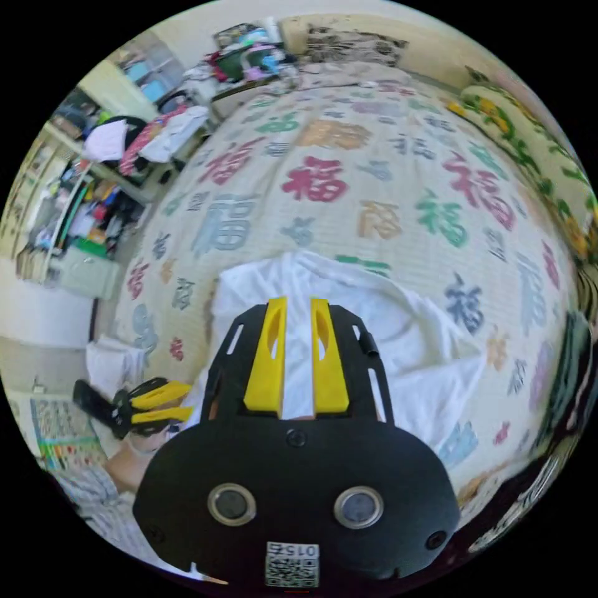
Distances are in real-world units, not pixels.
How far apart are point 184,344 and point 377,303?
12.09 inches

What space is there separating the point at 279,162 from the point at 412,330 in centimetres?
37.1

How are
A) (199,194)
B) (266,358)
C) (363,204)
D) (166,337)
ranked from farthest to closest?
(199,194) > (166,337) > (363,204) > (266,358)

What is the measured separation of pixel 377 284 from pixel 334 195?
0.511 ft

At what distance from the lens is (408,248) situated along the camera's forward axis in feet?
0.655

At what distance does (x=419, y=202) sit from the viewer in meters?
0.204

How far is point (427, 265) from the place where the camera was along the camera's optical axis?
0.622 feet

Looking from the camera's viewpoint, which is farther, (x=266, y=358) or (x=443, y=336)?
(x=443, y=336)

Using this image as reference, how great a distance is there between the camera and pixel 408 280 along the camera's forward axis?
7.64 inches

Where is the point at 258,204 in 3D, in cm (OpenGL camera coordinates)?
(-7.1, 17.0, -27.0)

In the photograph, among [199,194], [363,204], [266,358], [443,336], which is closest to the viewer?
[266,358]

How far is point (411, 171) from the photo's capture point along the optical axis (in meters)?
0.216

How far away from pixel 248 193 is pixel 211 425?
0.346m

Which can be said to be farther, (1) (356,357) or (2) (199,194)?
(2) (199,194)

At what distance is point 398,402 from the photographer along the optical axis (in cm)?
17.1

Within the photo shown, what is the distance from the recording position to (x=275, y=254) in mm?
245

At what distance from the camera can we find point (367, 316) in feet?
0.656

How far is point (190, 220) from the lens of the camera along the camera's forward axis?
0.309 m

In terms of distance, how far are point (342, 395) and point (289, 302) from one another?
173mm

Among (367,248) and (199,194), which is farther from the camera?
(199,194)

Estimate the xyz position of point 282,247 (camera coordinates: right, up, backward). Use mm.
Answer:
(-26, 80, -244)

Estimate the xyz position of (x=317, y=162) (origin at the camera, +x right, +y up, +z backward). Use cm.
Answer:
(3.2, 25.7, -26.0)

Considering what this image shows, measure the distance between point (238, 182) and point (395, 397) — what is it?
0.449 metres
